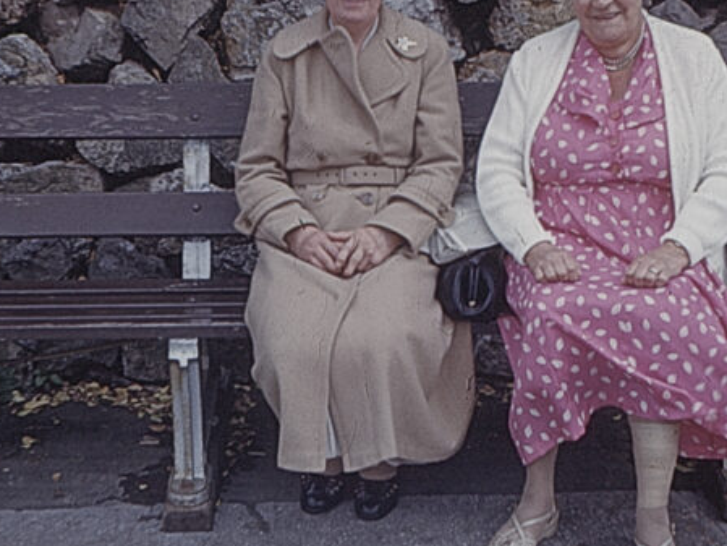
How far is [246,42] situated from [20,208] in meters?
1.11

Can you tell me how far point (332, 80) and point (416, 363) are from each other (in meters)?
0.86

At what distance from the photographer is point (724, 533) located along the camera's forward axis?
288 cm

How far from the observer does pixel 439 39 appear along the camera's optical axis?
3120 millimetres

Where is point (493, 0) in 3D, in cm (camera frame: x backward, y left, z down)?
(-405, -49, -102)

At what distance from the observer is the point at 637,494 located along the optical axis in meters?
2.95

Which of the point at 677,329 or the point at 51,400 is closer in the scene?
the point at 677,329

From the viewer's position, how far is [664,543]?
2643 mm

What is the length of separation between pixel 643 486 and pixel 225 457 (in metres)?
1.31

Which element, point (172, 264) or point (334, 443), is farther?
point (172, 264)

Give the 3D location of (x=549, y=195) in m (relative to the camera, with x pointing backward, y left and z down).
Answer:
(-2.92, -0.50, -0.21)

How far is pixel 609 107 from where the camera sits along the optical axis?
9.33ft

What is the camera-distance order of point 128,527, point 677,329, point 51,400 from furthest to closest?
point 51,400
point 128,527
point 677,329

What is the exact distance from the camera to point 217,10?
3.99 m

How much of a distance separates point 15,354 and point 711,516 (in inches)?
96.7

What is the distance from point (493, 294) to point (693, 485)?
0.84 m

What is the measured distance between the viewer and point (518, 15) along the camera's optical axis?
4.03 meters

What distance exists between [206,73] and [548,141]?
5.11 feet

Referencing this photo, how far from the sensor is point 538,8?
4.03 m

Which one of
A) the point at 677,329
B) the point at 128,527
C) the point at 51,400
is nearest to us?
the point at 677,329

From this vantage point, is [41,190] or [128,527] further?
[41,190]

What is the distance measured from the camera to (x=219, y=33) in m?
4.00

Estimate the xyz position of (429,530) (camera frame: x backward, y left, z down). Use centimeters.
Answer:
(-292, -18, 68)
